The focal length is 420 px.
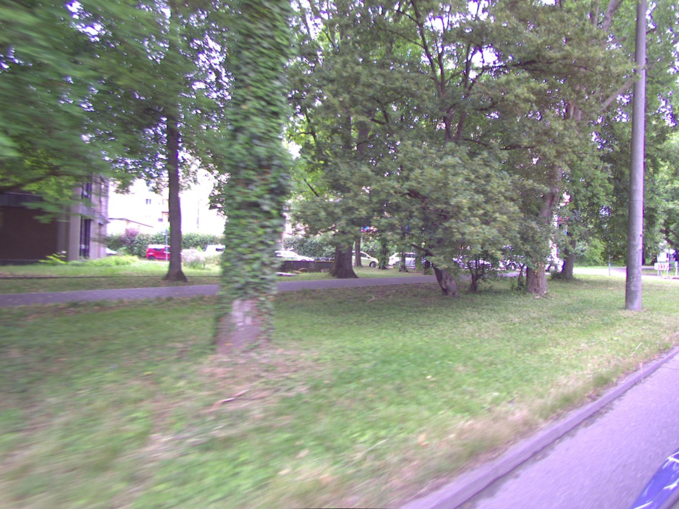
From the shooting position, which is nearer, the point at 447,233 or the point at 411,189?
the point at 447,233

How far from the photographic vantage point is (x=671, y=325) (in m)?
8.01

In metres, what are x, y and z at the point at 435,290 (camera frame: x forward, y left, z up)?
(15.31, -3.50, -1.25)

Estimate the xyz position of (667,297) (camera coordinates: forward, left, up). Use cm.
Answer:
(1338, -1049, -130)

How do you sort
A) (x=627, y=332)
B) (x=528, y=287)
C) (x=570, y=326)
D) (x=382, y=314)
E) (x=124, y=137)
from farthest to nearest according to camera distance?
(x=528, y=287), (x=382, y=314), (x=570, y=326), (x=627, y=332), (x=124, y=137)

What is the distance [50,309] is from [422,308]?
323 inches

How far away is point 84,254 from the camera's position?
85.5 ft

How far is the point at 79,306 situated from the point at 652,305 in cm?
1374

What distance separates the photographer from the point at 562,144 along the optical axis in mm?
8922

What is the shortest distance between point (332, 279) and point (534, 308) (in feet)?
28.7

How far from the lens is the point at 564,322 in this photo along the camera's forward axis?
857 cm

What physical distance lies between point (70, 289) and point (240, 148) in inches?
425

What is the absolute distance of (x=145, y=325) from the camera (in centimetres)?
760

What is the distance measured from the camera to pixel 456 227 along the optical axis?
286 inches

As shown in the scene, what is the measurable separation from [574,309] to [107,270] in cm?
1764

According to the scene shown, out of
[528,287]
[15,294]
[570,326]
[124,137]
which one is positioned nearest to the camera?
[124,137]

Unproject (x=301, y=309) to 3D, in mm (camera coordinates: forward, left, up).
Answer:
(10018, 889, -1256)

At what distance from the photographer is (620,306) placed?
10.8 meters

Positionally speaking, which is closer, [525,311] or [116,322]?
[116,322]

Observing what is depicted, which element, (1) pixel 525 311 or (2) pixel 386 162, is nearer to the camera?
(2) pixel 386 162

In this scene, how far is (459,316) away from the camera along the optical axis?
9.16 m

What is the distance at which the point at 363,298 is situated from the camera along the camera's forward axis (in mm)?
12518

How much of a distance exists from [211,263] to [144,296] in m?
18.5
